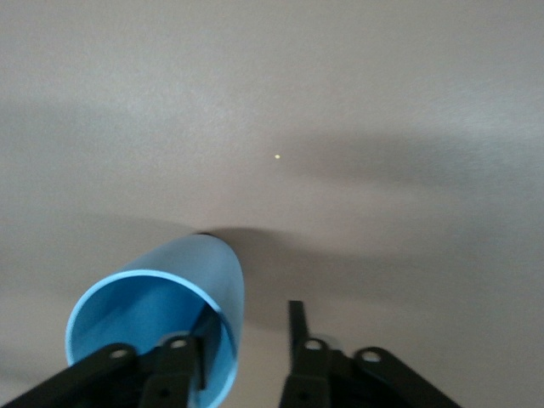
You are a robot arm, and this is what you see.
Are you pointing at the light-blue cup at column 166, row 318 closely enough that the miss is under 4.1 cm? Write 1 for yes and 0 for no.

0

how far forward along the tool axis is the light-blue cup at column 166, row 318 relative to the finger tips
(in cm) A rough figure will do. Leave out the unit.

6

